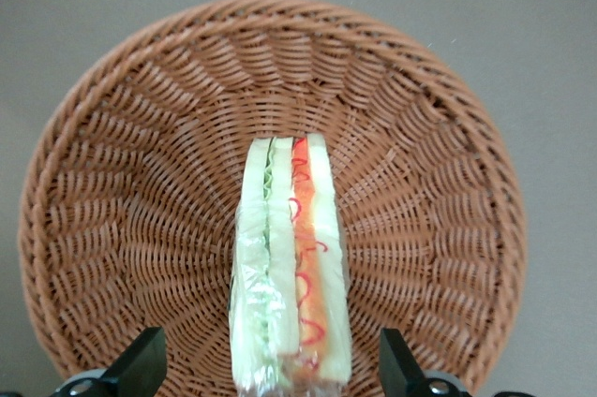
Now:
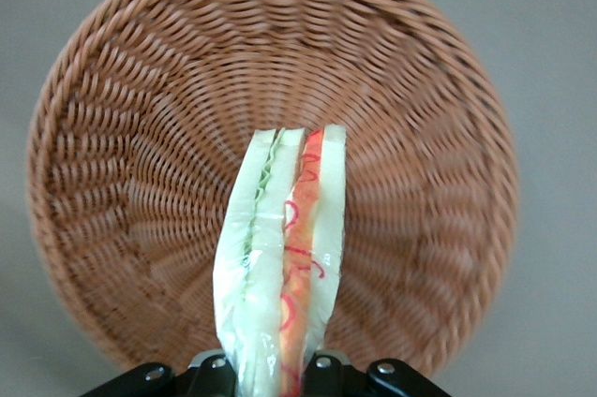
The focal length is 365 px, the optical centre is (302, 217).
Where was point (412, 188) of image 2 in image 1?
[416, 254]
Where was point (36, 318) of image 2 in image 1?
out of view
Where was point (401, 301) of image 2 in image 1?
hidden
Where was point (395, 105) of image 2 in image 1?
[412, 172]
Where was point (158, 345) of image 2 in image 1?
hidden
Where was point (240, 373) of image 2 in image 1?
moved
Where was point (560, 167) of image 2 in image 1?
[549, 255]
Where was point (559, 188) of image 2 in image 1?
[545, 274]
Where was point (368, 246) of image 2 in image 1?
[364, 303]
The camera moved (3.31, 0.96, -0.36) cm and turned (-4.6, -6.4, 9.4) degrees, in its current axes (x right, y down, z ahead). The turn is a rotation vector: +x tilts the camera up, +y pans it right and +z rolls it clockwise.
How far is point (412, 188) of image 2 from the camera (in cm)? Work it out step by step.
Match in image 1: (416, 254)
Lens distortion: small
Without the rotation = (416, 254) rotated by (4.6, 6.4, -9.4) degrees = (464, 202)
Shift in x = 464 - 412 = 52 px
Pixels from centre = 464 - 302 = 162 px
Depth = (focal length · move right - pixels from centre · move ahead) / shift = (365 · 3.31 - 162 · (-0.36)) / 52 = (1208.15 - (-58.32)) / 52 = 1266.47 / 52 = 24.4 cm
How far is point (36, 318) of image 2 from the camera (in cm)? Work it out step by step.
Match in image 1: out of view, so can't triangulate
Estimated depth ≈ 31.4 cm
